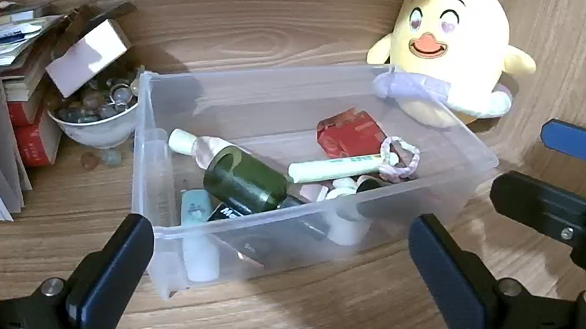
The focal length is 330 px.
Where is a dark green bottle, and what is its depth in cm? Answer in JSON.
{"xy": [238, 180], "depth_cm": 22.1}
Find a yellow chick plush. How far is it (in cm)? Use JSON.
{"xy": [451, 33], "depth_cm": 30.8}
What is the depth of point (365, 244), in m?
0.230
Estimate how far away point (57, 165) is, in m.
0.268
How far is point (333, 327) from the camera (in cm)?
18.5
